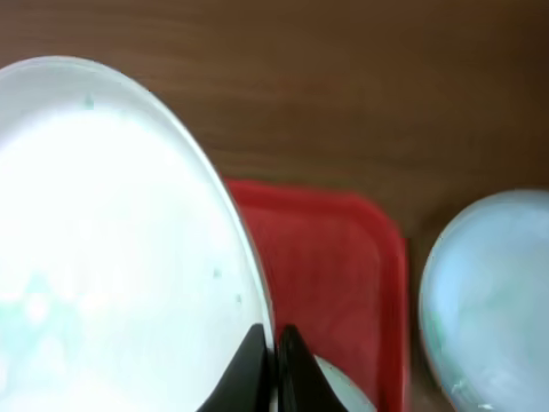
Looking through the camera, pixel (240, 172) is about 30 cm away.
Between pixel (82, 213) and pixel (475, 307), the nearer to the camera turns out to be pixel (82, 213).
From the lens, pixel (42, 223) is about 13 cm away.
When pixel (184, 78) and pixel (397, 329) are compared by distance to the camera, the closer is pixel (397, 329).
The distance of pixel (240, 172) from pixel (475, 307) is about 21 cm.
